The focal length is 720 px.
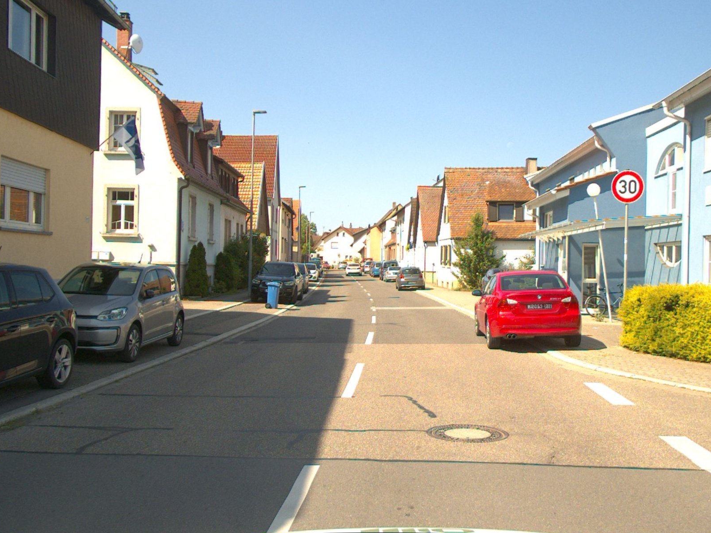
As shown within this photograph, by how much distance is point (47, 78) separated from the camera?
15.5m

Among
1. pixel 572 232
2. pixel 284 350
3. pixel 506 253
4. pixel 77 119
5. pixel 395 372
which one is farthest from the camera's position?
pixel 506 253

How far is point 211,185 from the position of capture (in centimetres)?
3302

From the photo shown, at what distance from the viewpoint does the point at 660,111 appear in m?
18.6

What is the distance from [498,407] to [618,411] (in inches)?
52.3

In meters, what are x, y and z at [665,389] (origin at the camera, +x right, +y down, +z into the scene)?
(4.03, 1.52, 9.18)

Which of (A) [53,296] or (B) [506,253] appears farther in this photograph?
(B) [506,253]

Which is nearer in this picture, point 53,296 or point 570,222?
point 53,296

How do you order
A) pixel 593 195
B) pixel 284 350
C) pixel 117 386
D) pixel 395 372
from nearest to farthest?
pixel 117 386 → pixel 395 372 → pixel 284 350 → pixel 593 195

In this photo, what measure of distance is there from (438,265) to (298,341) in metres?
36.6

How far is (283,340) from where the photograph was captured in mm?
15622

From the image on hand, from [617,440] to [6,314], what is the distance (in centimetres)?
617

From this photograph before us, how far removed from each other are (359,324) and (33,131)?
9877mm

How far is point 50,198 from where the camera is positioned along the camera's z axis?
1612 cm

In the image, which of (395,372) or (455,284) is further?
(455,284)

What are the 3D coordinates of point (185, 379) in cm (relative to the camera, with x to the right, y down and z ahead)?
(-233, 148, 992)

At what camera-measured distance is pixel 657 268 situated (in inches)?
859

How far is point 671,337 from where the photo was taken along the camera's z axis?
38.5ft

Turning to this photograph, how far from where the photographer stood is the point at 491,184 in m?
47.2

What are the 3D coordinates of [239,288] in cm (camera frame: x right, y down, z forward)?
(-660, 116, 4107)

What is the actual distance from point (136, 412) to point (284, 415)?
5.13 ft

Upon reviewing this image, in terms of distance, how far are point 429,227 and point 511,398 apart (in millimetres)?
51414

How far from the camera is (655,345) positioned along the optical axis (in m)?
11.9
